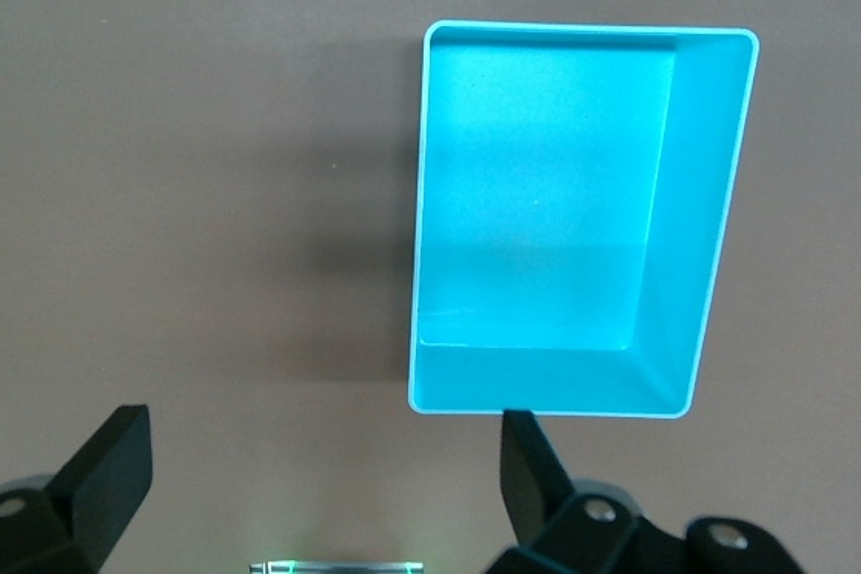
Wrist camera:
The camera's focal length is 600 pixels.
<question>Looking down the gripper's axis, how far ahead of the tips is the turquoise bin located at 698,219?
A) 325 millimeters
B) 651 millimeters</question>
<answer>A) 325 millimeters</answer>
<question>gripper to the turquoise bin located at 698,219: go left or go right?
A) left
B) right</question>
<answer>B) right</answer>
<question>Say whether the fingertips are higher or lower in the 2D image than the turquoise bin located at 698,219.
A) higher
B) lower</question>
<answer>B) lower</answer>
